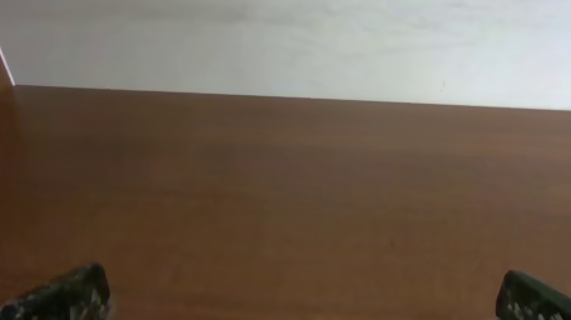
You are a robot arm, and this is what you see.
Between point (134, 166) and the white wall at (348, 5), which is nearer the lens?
point (134, 166)
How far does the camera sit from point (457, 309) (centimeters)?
about 29.4 centimetres
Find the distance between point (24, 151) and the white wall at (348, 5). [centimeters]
about 45.7 centimetres
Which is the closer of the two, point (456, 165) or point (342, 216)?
point (342, 216)
